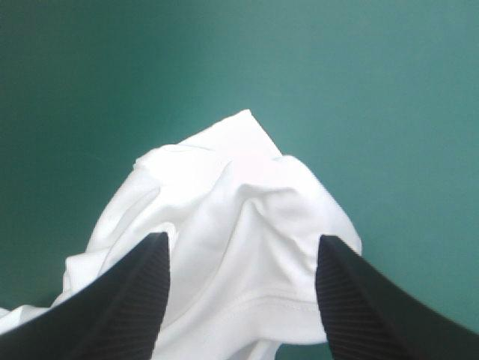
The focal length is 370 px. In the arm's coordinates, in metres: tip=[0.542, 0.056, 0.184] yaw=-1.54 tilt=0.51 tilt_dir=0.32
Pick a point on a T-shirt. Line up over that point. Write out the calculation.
T-shirt: at (233, 202)
Going straight down, the gripper lands at: (259, 244)
Gap right in the image ≈ -0.011 m
Gap up in the image ≈ 0.020 m
Image right, in the arm's axes = (cos(yaw), sin(yaw)) = (cos(-1.54), sin(-1.54)) = (0.031, -1.000)
Image up, in the arm's axes = (-sin(yaw), cos(yaw)) = (1.000, 0.031)
Move = gap right × image right + gap up × image up = -0.011 × (0.031, -1.000) + 0.020 × (1.000, 0.031) = (0.020, 0.012) m
New position = tip + move = (0.542, 0.056) + (0.020, 0.012) = (0.562, 0.068) m
Length of the move = √(0.020² + 0.012²) = 0.023 m
Lined up before moving (within 0.02 m)? 0.023 ≥ 0.02, so no
